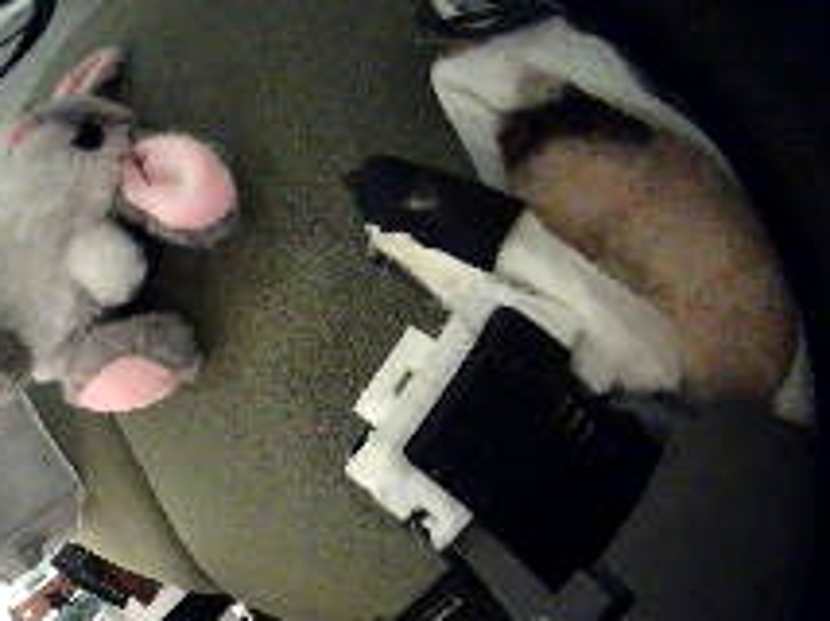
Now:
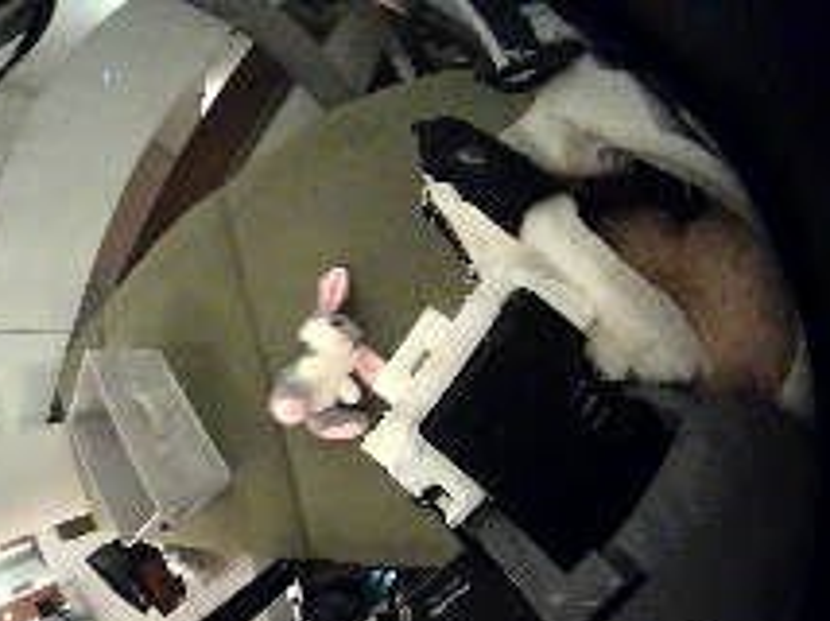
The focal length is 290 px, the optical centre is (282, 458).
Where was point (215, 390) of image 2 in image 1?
hidden
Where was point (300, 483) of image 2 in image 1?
[158, 493]
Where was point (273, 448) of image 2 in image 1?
[104, 433]
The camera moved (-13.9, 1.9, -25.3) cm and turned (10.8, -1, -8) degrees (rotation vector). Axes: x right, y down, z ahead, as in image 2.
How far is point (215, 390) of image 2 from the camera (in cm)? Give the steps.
Match in image 1: hidden, so can't triangulate
Estimated depth ≈ 54.0 cm
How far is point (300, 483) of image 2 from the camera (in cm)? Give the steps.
Match in image 1: (158, 493)
Lens distortion: small
Corrected for the turn = (158, 493) rotated by (-10.8, 1, 8) degrees = (152, 532)
Disparity in x = 152 − 300 = -148 px
Pixels from centre = 152 − 282 = -130 px
Depth = (focal length × move right − pixels from centre × move ahead) / disparity = (290 × (-13.9) − (-130) × (-25.3)) / (-148) = (-4031 − 3289) / (-148) = -7320 / (-148) = 49.5 cm
